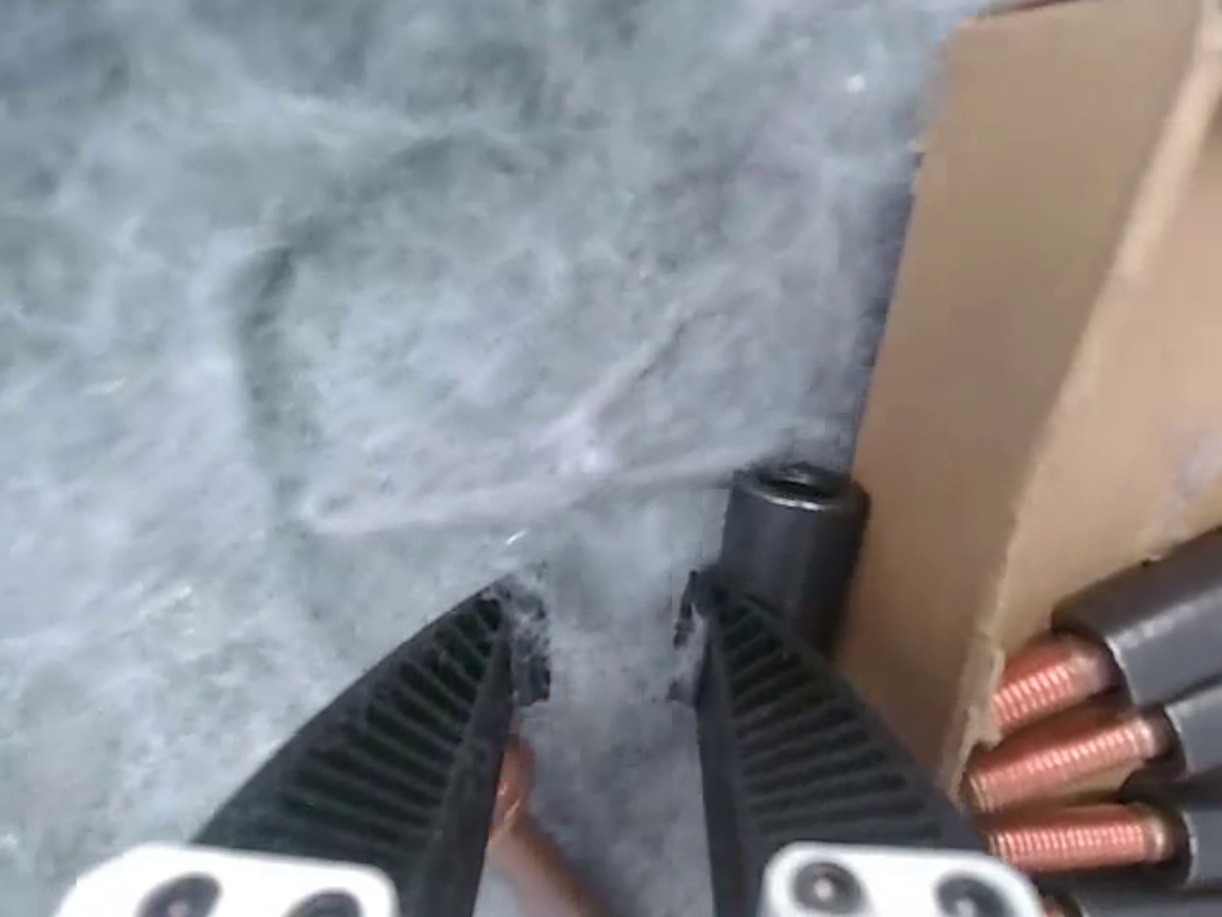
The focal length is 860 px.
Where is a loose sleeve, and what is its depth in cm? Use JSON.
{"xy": [793, 537], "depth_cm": 12.2}
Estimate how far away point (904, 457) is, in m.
0.119
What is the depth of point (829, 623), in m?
0.128
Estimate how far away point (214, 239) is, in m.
0.108
